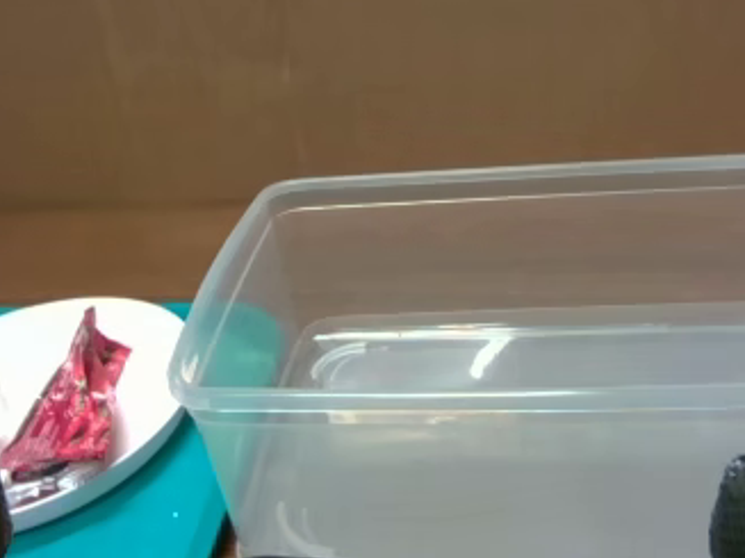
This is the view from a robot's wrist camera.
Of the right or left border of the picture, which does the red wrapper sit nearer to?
left
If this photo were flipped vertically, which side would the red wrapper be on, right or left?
left
